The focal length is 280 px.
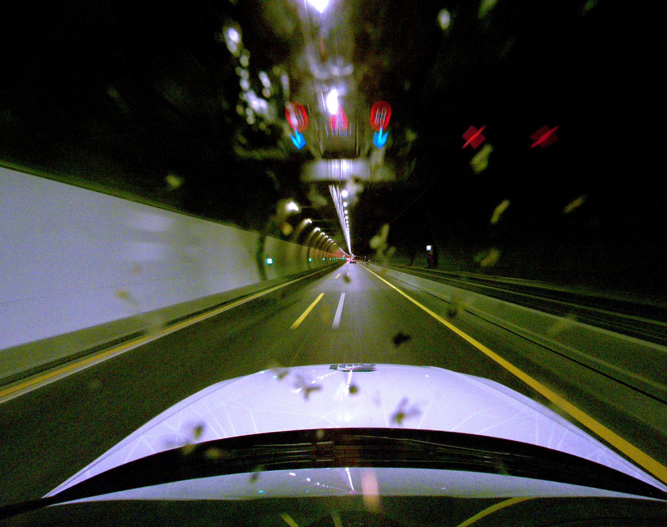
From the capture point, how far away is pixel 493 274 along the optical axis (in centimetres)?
2065

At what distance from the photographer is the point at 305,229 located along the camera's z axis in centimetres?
2999

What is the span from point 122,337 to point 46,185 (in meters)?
3.23

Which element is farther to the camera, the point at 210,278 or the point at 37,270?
the point at 210,278

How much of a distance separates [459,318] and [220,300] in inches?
313

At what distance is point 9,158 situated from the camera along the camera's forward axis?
5060mm

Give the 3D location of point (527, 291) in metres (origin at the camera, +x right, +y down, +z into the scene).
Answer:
(8.29, 1.17, 11.54)

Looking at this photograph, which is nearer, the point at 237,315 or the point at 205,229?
the point at 237,315

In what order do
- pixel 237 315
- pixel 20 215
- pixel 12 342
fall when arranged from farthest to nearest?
pixel 237 315, pixel 20 215, pixel 12 342

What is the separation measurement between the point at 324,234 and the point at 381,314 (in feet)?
117

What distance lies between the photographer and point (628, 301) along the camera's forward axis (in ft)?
27.8

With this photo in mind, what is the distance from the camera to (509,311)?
5.59 metres

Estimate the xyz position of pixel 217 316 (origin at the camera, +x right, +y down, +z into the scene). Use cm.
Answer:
(-306, 139, 772)

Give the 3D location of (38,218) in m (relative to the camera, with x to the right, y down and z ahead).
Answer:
(-5.61, -0.85, 5.68)

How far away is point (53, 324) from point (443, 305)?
927 centimetres

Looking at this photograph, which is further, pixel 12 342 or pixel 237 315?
pixel 237 315

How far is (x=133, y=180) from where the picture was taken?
747 centimetres

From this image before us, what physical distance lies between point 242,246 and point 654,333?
15530mm

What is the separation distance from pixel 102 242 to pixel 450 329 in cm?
834

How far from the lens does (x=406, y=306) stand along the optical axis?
860 cm

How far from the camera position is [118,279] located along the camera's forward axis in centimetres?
750

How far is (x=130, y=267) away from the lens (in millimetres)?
7933

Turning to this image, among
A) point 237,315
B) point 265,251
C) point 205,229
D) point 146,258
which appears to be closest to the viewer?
point 237,315
